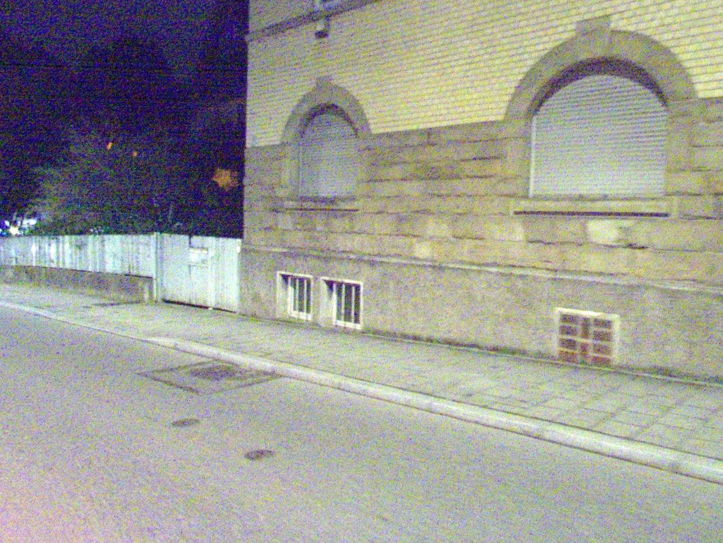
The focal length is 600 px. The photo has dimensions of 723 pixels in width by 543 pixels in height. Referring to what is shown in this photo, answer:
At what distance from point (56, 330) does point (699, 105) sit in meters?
10.3

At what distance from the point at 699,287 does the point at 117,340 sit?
26.3 ft

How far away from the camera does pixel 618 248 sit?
6.06 meters

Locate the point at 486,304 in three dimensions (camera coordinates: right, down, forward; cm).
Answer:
(155, 40, 734)

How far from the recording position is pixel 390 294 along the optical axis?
8539 millimetres

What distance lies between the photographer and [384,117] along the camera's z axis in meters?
8.59

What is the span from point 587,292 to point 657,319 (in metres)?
0.80

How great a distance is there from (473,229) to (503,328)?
4.16 ft

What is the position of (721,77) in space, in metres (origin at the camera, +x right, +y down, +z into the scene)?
(3.42, -1.78, 5.28)

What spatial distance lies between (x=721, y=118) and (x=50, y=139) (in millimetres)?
31761

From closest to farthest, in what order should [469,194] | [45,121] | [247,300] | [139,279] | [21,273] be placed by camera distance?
[469,194], [247,300], [139,279], [21,273], [45,121]

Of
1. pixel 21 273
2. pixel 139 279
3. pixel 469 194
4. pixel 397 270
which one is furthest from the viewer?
pixel 21 273

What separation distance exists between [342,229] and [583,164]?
4.00 meters

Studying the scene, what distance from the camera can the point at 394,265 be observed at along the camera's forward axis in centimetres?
847

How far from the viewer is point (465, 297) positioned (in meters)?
7.56

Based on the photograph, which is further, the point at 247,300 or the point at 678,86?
the point at 247,300

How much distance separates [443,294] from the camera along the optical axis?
25.7 ft

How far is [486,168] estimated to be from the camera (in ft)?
23.9

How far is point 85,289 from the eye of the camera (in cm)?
1689

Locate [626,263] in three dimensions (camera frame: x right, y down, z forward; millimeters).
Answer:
(2780, -71, 6033)

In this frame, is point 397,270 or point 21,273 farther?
point 21,273

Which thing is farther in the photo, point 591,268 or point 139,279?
point 139,279

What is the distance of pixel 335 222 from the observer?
31.0ft
